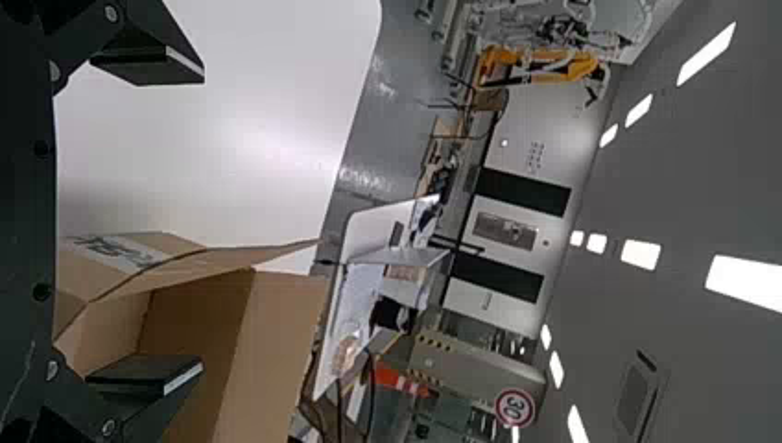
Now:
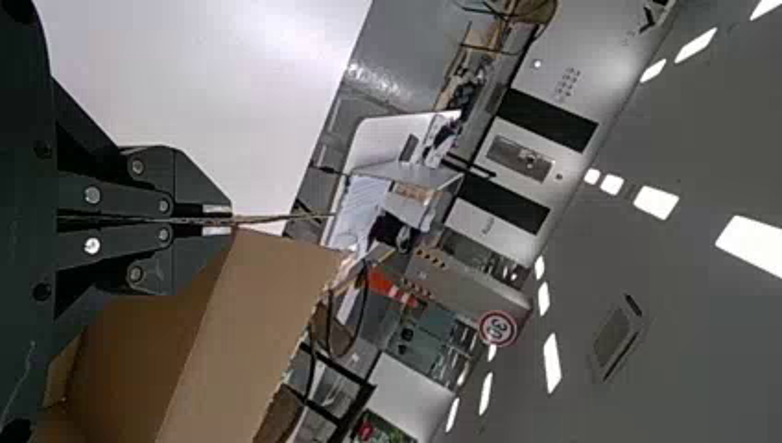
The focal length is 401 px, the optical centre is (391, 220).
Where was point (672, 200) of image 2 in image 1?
[655, 249]
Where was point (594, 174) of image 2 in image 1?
[578, 236]
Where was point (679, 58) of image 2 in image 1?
[628, 122]
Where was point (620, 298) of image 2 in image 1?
[633, 355]
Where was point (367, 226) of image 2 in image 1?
[367, 311]
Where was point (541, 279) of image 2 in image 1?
[550, 349]
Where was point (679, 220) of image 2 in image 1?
[666, 269]
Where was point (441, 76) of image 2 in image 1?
[418, 166]
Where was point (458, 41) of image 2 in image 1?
[428, 133]
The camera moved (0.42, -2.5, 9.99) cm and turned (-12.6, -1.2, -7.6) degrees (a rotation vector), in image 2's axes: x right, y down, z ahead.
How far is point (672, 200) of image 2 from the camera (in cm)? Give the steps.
Match in image 1: (655, 249)
Lens distortion: small
Corrected for the turn = (655, 249) rotated by (12.6, 1.2, 7.6) degrees = (666, 196)
Parallax in x = 666 − 672 = -6 px, too small to triangulate
Estimated depth ≈ 423.5 cm
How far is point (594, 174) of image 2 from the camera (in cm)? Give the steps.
Match in image 1: (578, 236)
Lens distortion: small
Corrected for the turn = (578, 236) rotated by (12.6, 1.2, 7.6) degrees = (592, 173)
Parallax in x = 592 − 594 = -2 px, too small to triangulate
Estimated depth ≈ 860.2 cm
